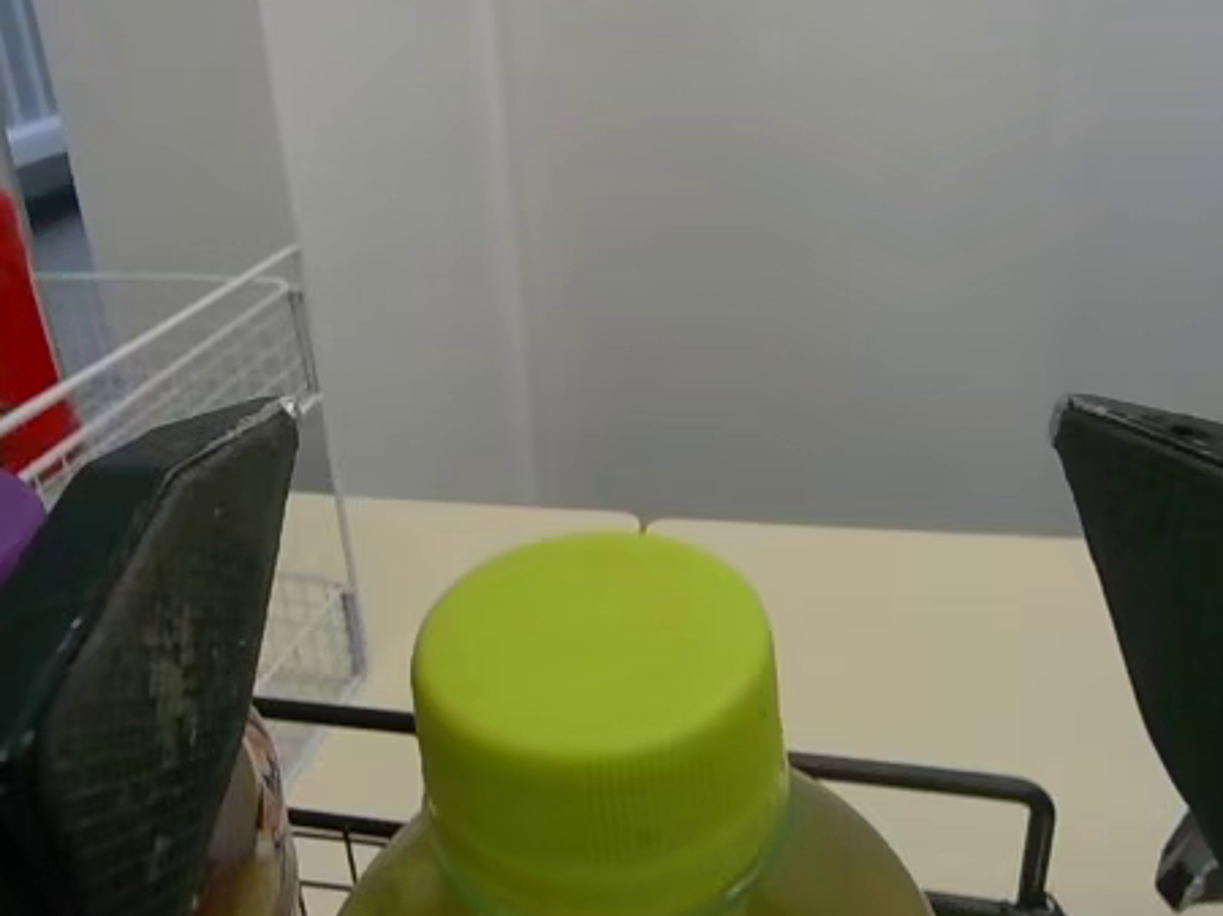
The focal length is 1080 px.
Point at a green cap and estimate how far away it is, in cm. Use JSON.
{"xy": [604, 767], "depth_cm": 7.5}
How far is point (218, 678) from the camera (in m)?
0.08
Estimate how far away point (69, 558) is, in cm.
6.6
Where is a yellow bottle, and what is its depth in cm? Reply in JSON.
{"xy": [618, 827], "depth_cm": 7.6}
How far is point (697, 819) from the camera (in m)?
0.08
